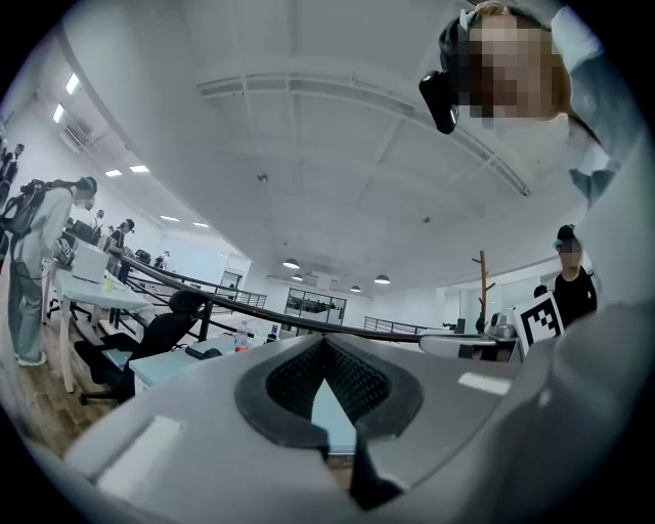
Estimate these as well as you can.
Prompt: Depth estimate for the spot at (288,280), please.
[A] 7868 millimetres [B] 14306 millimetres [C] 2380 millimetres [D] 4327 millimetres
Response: A

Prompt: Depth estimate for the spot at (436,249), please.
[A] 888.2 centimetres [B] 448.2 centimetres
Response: B

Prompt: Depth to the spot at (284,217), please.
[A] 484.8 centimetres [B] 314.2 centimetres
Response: A

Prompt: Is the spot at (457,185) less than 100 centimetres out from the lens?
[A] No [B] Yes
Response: A

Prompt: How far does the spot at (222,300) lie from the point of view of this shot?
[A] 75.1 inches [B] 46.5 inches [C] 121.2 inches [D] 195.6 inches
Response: B

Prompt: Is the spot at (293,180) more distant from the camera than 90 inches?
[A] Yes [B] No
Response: A

